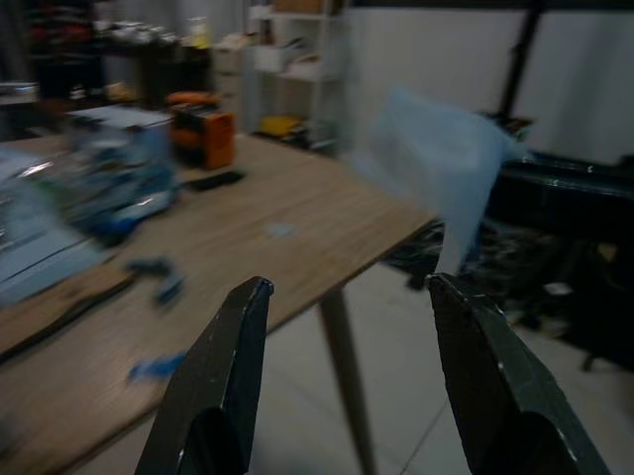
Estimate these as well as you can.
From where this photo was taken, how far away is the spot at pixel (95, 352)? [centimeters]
27.6 cm
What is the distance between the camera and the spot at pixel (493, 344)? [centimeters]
7.6 cm
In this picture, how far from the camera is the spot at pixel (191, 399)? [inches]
2.6 in
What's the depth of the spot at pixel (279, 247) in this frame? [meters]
0.414 m
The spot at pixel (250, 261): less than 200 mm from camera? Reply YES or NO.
NO
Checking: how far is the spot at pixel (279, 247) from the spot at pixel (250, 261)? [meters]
0.040 m
